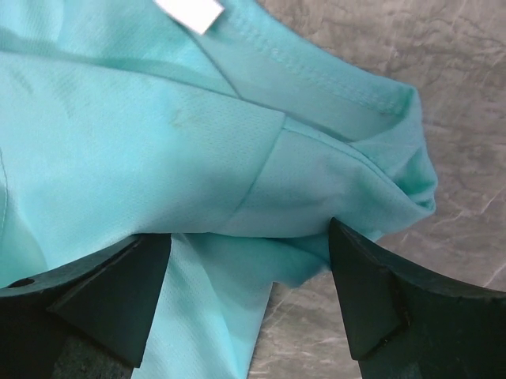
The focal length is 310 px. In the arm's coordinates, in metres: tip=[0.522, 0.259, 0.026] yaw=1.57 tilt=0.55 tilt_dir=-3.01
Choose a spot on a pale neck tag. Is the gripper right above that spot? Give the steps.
Pale neck tag: at (198, 15)
Where the gripper would land: (248, 226)
Offset right in the picture ≈ -0.018 m
Offset up in the picture ≈ 0.091 m
Picture right, in the arm's axes = (cos(yaw), sin(yaw)) = (cos(1.57), sin(1.57)) = (0.001, 1.000)
Picture up, in the arm's axes = (-sin(yaw), cos(yaw)) = (-1.000, 0.001)
Move = offset right × picture right + offset up × picture up = -0.018 × (0.001, 1.000) + 0.091 × (-1.000, 0.001) = (-0.091, -0.018) m
New position = tip + move = (0.522, 0.259) + (-0.091, -0.018) = (0.431, 0.241) m
Length of the move = √((-0.091)² + (-0.018)²) = 0.093 m
Lined up (within 0.02 m)? 0.093 ≥ 0.02, so no
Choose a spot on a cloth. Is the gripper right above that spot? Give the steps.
Cloth: at (234, 137)
Where the gripper would land: (248, 226)
Offset right in the picture ≈ -0.004 m
Offset up in the picture ≈ 0.044 m
Picture right, in the arm's axes = (cos(yaw), sin(yaw)) = (cos(1.57), sin(1.57)) = (0.001, 1.000)
Picture up, in the arm's axes = (-sin(yaw), cos(yaw)) = (-1.000, 0.001)
Move = offset right × picture right + offset up × picture up = -0.004 × (0.001, 1.000) + 0.044 × (-1.000, 0.001) = (-0.044, -0.004) m
New position = tip + move = (0.522, 0.259) + (-0.044, -0.004) = (0.478, 0.255) m
Length of the move = √((-0.044)² + (-0.004)²) = 0.044 m
Lined up (within 0.02 m)? 0.044 ≥ 0.02, so no
